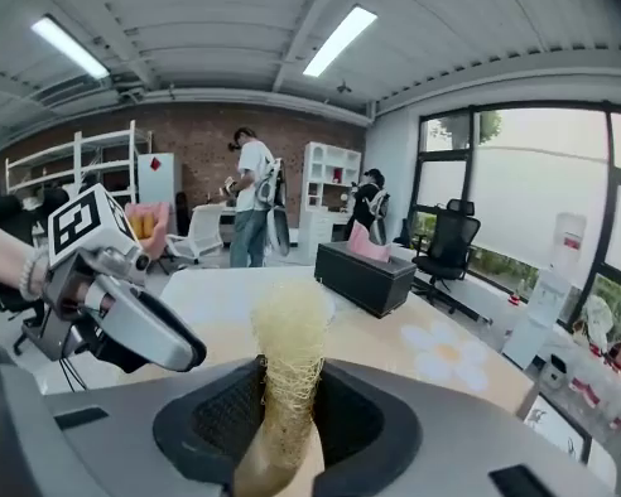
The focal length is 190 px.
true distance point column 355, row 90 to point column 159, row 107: 325 centimetres.
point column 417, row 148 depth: 287 centimetres.
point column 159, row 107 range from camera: 220 centimetres.
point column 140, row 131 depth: 200 centimetres.
